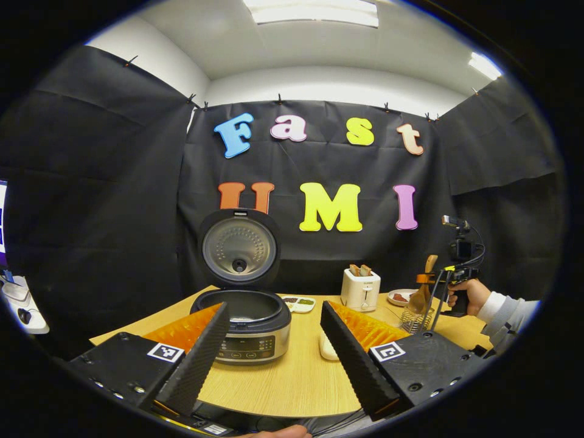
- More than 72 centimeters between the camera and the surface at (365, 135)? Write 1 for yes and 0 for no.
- 1
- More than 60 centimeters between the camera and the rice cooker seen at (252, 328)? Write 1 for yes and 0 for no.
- 0
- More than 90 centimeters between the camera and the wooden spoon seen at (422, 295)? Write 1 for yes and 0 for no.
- 0
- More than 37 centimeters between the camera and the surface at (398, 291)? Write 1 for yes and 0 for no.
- 1
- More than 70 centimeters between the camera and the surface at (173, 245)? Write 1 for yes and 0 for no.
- 1
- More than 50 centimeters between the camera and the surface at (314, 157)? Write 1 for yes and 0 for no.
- 1
